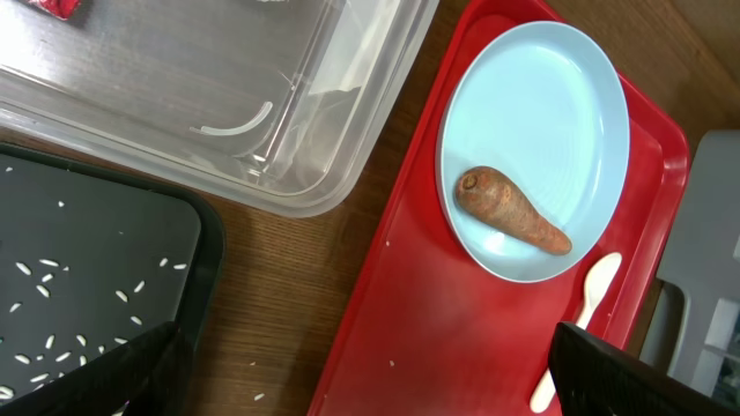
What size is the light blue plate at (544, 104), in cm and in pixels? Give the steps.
Real span: about 18.6 cm
Edges: (506, 279), (560, 26)
Span in the image = sqrt((560 - 506)^2 + (279 - 26)^2) = 259 px
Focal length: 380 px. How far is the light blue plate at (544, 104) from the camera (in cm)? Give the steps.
Distance from the camera = focal length * real span / span in the image = 380 * 18.6 / 259 = 27.3 cm
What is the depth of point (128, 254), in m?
0.187
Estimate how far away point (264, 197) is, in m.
0.113
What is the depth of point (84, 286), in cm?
18.1
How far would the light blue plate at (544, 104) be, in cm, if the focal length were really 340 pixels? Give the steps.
Distance from the camera = focal length * real span / span in the image = 340 * 18.6 / 259 = 24.4 cm
